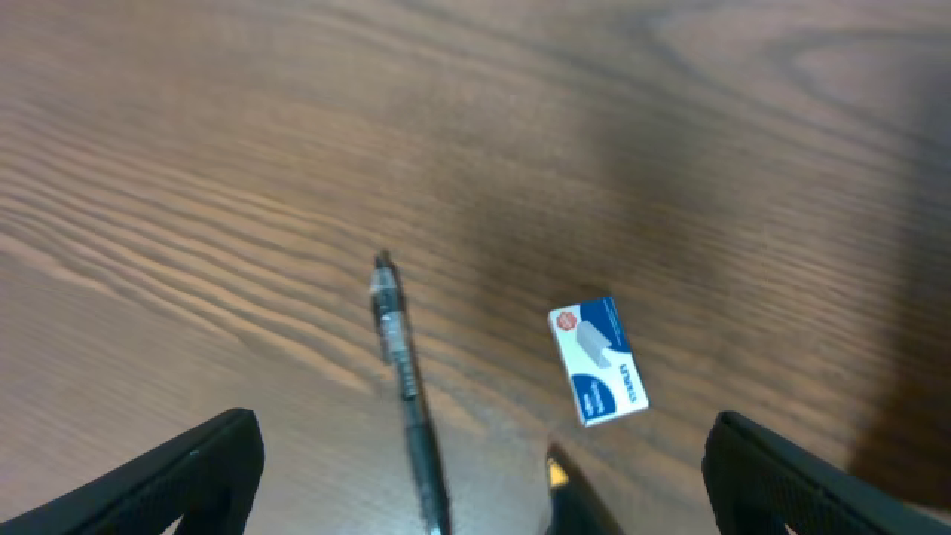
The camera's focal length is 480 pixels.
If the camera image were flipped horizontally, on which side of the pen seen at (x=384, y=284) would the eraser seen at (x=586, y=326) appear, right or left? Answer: left
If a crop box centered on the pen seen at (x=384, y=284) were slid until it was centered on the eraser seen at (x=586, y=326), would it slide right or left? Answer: right
